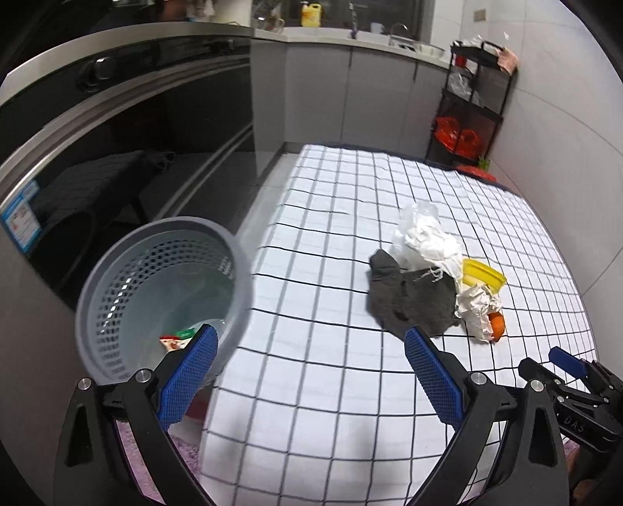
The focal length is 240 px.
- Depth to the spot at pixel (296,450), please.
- Looking through the camera, the spot at pixel (296,450) is about 0.161 m away.
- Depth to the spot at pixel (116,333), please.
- Looking through the camera, the spot at pixel (116,333) is about 0.269 m away.
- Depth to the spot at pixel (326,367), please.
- Looking through the camera, the spot at pixel (326,367) is about 0.218 m away.
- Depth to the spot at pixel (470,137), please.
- Looking through the camera, the spot at pixel (470,137) is about 0.805 m away.
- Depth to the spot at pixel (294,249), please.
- Looking through the camera, the spot at pixel (294,249) is about 0.317 m away.
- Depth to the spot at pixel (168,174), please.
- Looking through the camera, the spot at pixel (168,174) is about 0.438 m away.
